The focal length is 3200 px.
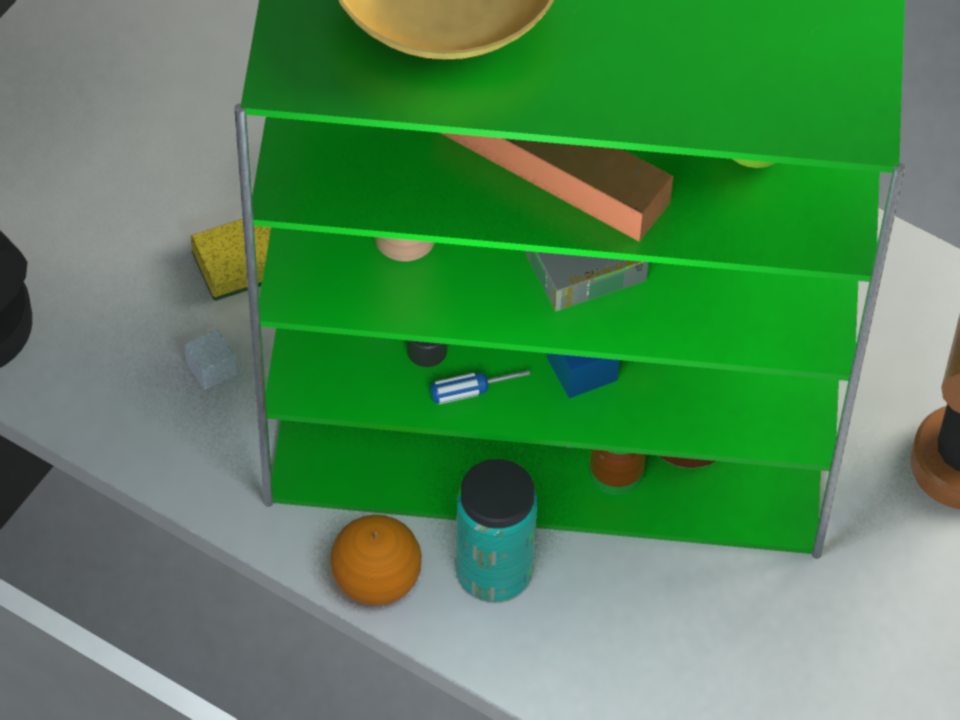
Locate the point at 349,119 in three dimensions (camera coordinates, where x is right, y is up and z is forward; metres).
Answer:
(-0.101, 0.187, 2.483)

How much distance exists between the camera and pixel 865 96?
250.2 centimetres

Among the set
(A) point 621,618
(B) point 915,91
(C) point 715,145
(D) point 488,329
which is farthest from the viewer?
(B) point 915,91

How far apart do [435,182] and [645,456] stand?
1.601ft

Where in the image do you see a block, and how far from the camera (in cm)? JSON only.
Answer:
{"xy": [210, 359], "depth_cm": 303.1}

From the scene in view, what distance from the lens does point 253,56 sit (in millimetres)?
2512

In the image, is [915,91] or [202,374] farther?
[915,91]

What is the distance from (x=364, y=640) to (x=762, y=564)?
1.230 ft

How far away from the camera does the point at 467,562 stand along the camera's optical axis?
2.888 meters

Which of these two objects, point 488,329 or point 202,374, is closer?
point 488,329

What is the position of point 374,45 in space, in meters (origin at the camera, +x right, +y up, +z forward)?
(-0.083, 0.248, 2.521)

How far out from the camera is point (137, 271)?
10.263 feet

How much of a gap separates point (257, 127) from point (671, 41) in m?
0.794

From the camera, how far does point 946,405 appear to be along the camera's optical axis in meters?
2.948

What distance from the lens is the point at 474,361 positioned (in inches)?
113.80

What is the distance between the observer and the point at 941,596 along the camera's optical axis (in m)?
2.945

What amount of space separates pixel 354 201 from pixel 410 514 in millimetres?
453

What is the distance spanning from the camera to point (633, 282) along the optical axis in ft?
9.040
